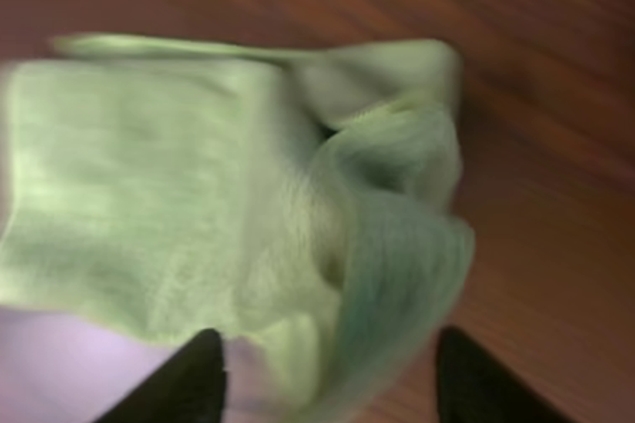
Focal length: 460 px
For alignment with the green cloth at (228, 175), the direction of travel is left.
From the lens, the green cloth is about 24.0 centimeters away.
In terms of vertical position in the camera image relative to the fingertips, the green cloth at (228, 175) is further up.
